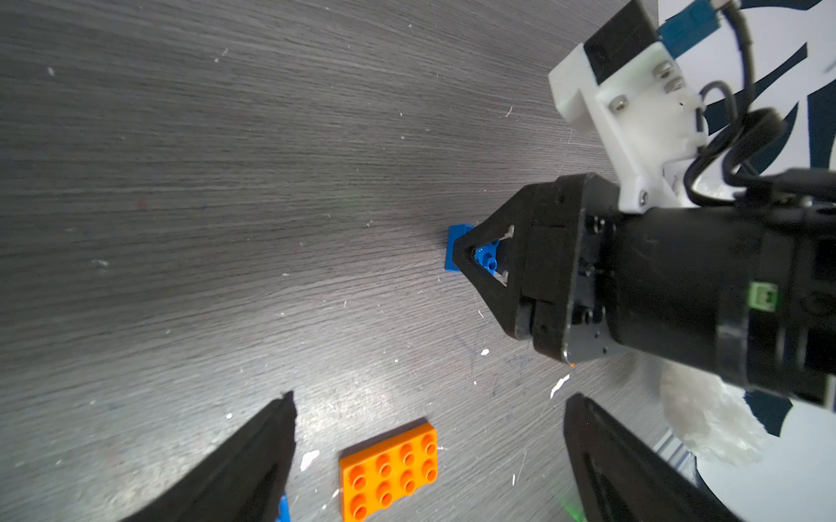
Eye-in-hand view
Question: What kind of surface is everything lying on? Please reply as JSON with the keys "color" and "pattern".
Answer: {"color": "grey", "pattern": "wood grain"}

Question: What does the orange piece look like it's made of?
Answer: Hard, shiny plastic

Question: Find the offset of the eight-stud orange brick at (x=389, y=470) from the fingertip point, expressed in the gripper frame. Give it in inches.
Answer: Relative to the jaws and in their own frame, the eight-stud orange brick at (x=389, y=470) is 0.8in to the left, 4.0in down and 1.5in forward.

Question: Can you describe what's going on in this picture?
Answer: A black robotic arm reaches in from the right, with its gripper at a small blue toy brick on a grey wood-grain surface. An orange studded brick lies near the bottom, with a bit of something blue at the lower edge. Two dark, blurry gripper fingers poke in from the bottom of the view.

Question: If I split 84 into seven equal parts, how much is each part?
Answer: 12

